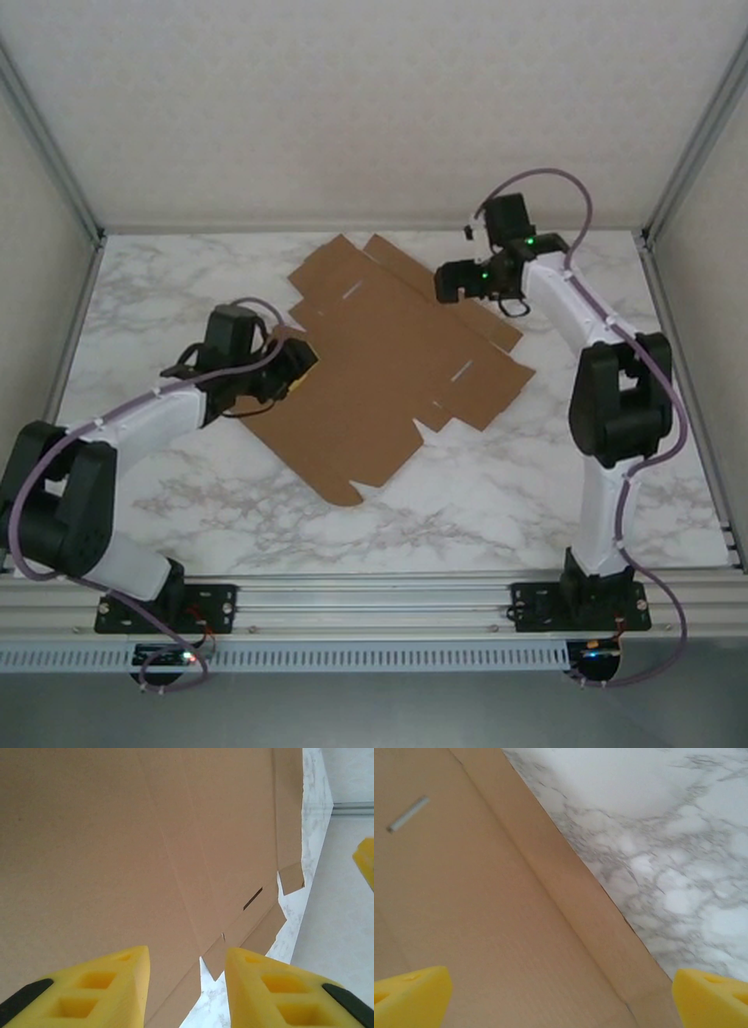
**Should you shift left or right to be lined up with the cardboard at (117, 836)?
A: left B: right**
A

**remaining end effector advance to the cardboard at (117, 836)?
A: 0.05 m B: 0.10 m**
B

